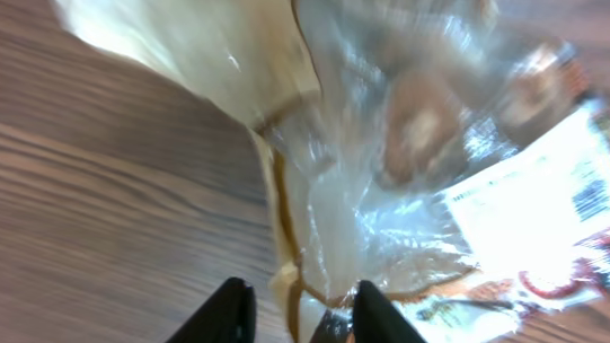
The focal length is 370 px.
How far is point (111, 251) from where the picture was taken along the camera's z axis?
17.8 centimetres

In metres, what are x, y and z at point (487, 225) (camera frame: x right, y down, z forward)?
(0.059, 0.017, 0.120)

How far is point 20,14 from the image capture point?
0.14m

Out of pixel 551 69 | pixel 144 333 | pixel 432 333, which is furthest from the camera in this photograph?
pixel 144 333

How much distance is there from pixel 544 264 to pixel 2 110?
22.6 centimetres

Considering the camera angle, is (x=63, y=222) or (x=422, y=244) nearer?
(x=422, y=244)

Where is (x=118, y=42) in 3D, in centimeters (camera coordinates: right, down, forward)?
(-6.0, -4.2, 11.7)

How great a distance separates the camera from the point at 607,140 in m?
0.11

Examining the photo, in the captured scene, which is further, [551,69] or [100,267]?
[100,267]

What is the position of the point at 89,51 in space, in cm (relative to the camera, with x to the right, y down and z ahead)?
(-8.9, -4.9, 14.8)

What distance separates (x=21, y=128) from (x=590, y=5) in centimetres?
23.4

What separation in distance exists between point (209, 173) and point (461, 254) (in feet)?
0.35

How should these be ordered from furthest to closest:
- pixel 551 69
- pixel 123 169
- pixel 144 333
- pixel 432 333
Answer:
pixel 144 333 > pixel 123 169 > pixel 432 333 > pixel 551 69

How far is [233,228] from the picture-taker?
169mm

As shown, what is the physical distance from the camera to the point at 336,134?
0.372ft

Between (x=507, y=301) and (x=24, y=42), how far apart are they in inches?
8.45

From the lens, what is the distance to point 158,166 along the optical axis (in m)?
0.16

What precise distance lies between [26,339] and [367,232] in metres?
0.20

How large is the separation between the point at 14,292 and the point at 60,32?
0.458ft

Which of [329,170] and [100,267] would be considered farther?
[100,267]

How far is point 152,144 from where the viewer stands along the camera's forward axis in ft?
0.52

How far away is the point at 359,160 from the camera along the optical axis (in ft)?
0.39

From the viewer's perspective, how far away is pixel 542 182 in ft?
0.37
